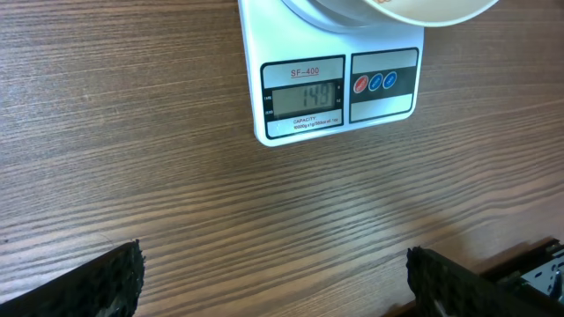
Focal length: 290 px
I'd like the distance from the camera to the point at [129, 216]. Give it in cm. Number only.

20.6

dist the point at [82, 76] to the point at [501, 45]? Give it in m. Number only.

0.385

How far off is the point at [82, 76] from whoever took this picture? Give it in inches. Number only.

6.9

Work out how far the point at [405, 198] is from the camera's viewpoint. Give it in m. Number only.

0.305

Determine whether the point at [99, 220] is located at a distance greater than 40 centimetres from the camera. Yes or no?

No

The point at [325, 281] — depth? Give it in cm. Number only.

29.2

